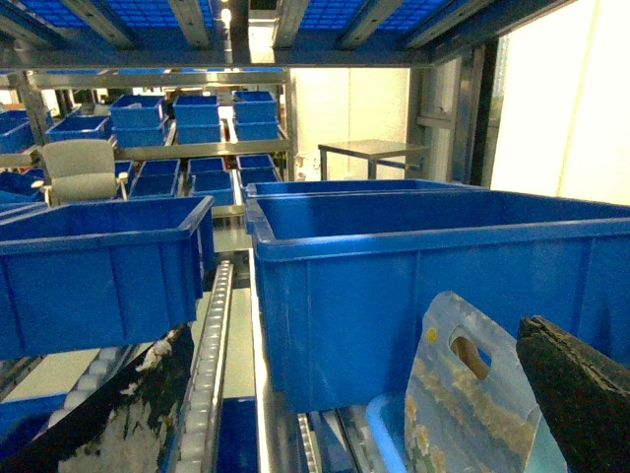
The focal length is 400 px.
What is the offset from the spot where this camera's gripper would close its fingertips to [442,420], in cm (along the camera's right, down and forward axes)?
(7.8, 10.8, 19.0)

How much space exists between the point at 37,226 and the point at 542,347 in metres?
0.912

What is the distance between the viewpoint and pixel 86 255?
1.736 feet

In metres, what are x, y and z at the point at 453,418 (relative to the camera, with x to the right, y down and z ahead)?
(0.090, 0.124, 0.277)

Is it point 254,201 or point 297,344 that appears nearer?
point 297,344

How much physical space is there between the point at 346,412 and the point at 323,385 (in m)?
0.049

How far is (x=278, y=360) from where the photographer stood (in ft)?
1.219

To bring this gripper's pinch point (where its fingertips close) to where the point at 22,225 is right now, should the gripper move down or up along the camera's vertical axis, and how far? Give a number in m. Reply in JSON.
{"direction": "up", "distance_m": 0.055}

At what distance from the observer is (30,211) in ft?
2.789

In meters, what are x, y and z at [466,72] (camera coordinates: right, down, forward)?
(0.303, -0.366, 0.848)

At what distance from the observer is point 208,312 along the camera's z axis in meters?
0.706

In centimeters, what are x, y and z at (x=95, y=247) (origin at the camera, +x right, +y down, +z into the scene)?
(-30.6, 0.7, 52.7)

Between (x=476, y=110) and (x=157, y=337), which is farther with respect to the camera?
(x=476, y=110)

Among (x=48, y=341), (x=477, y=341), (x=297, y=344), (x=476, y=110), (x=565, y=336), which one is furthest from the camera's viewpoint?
(x=476, y=110)

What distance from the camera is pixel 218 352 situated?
0.564 meters

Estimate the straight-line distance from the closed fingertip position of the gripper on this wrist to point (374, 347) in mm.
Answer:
284

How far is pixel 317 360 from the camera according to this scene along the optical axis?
363mm

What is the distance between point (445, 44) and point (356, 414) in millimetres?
793

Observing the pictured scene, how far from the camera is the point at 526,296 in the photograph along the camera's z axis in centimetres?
39.8

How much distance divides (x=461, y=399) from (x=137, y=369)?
243mm

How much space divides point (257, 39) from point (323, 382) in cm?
73.8

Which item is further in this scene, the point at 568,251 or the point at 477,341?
the point at 568,251

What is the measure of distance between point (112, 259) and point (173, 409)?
1.701 ft

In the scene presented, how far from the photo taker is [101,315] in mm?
557

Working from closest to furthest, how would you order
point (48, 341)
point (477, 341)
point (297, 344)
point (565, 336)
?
point (565, 336), point (477, 341), point (297, 344), point (48, 341)

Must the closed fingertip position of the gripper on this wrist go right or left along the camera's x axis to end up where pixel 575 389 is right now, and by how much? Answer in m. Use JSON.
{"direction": "right", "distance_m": 0.043}

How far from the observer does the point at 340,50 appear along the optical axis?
34.41 inches
